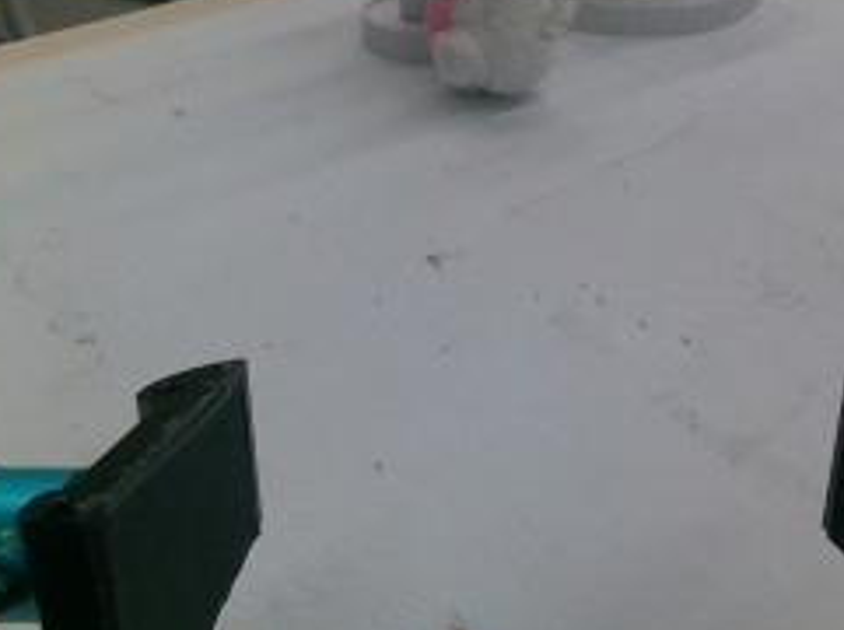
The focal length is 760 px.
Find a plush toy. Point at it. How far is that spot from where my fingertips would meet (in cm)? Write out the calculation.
Where the fingertips would meet: pixel (534, 418), depth ~ 11.4 cm
Plush toy: pixel (499, 22), depth ~ 31.2 cm
Ahead = object depth - fingertip depth = 31.2 - 11.4 = 19.8 cm
Right of the fingertips ~ 0.2 cm
Down from the fingertips ~ -15.0 cm
Total distance = sqrt(ahead**2 + right**2 + down**2) = sqrt(19.8**2 + 0.2**2 + (-15.0)**2) = 24.8 cm
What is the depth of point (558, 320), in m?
0.244
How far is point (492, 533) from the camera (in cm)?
19.0
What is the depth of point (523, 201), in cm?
29.0
